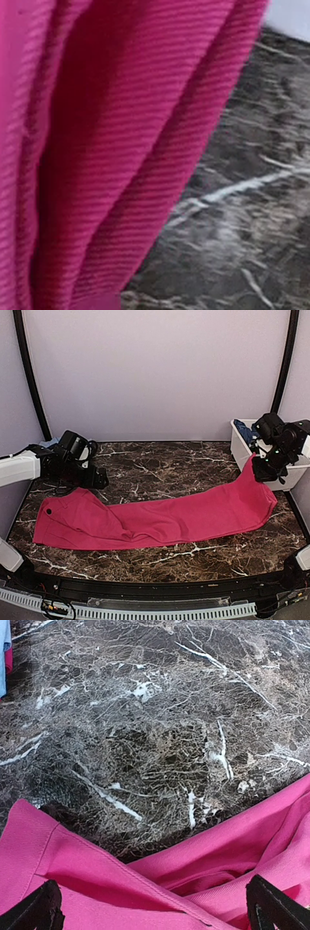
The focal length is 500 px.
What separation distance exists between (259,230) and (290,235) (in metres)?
0.025

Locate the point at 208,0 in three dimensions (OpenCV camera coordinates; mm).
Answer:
(11, -28, 88)

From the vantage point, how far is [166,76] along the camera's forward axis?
0.296 feet

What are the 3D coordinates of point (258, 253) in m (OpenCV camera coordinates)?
(0.069, 0.064, 0.320)

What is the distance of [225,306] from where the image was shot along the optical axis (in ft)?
1.050

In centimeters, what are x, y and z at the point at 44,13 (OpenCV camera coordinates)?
(-1.7, -2.2, 7.3)

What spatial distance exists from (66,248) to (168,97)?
3.3 centimetres

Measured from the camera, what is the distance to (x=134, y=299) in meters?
0.300

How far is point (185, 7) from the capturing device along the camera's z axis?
0.089 metres

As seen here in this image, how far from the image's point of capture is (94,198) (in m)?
0.092

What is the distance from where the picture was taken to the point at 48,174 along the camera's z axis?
9.2 cm

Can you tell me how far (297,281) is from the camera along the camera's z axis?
1.097 ft

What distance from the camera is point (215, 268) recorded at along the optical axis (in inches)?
12.29

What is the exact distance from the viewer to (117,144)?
0.301 ft
